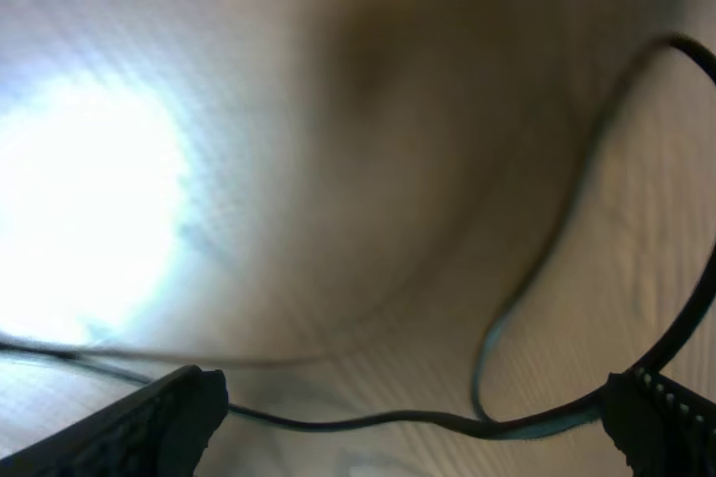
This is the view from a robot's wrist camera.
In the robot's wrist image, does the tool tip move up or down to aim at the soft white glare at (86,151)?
up
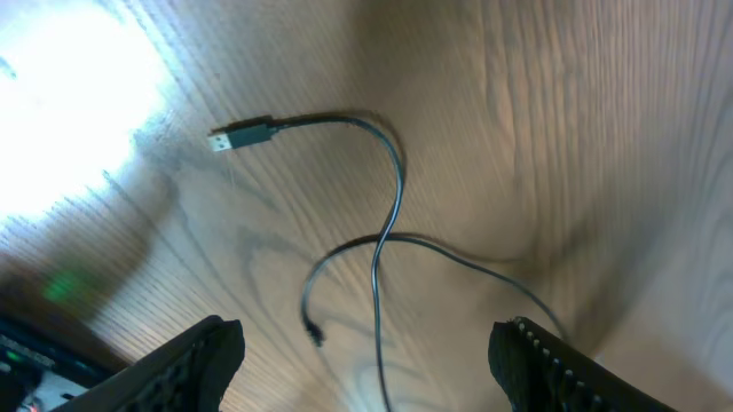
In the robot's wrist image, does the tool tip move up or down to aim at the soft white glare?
up
